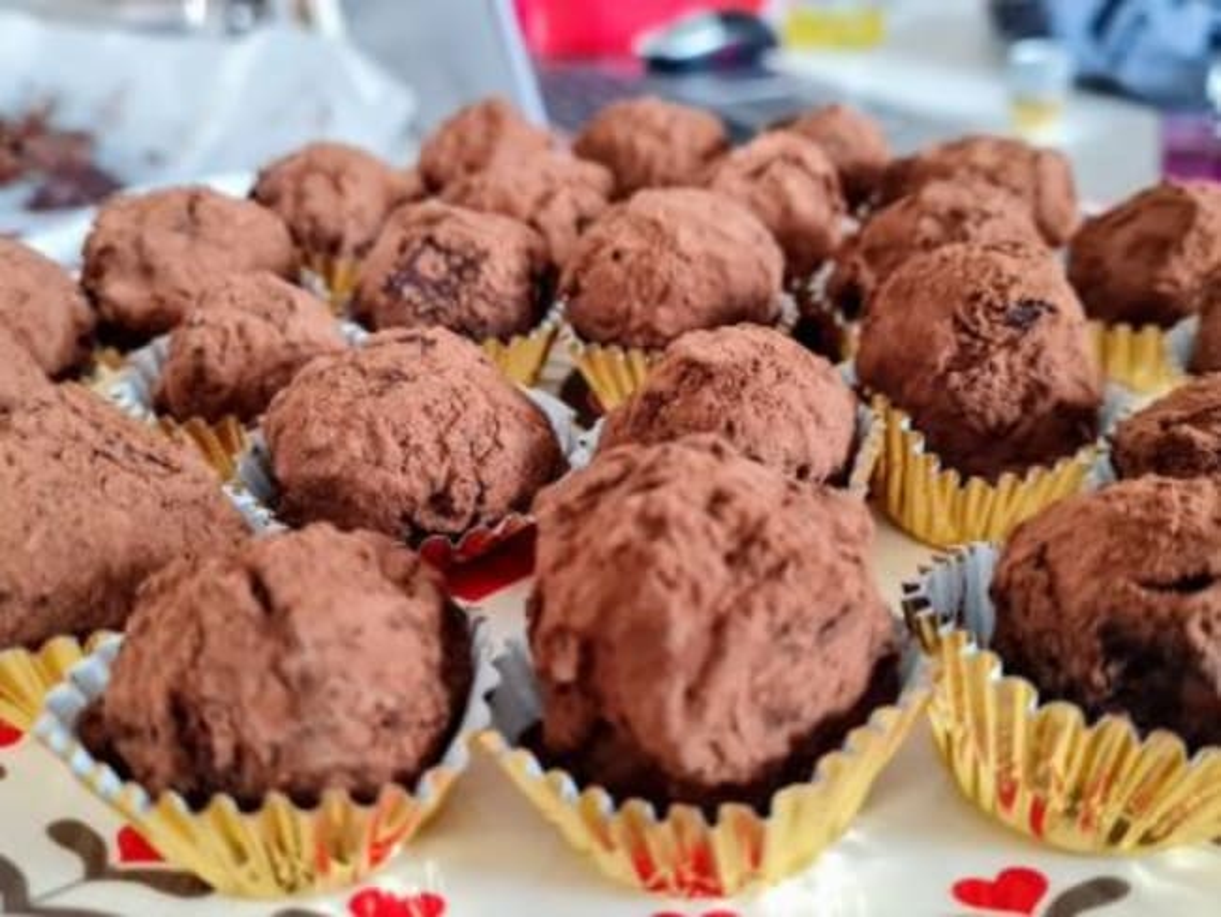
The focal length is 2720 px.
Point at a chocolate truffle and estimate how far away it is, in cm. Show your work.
Position in the image: (288, 671)
Endpoints: (89, 713), (468, 637)
Span in the image = sqrt((468 - 89)^2 + (713 - 637)^2) = 387 px
Actual span ≈ 3.5 cm
Depth = focal length * actual span / span in the image = 2720 * 3.5 / 387 = 24.6 cm
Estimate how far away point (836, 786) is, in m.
0.245
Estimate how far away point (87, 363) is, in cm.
33.5
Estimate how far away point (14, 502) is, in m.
0.266
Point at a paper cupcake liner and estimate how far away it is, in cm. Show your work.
Position in the image: (275, 823)
Endpoints: (38, 737), (429, 816)
Span in the image = sqrt((429 - 38)^2 + (816 - 737)^2) = 399 px
Actual span ≈ 3.6 cm
Depth = focal length * actual span / span in the image = 2720 * 3.6 / 399 = 24.5 cm
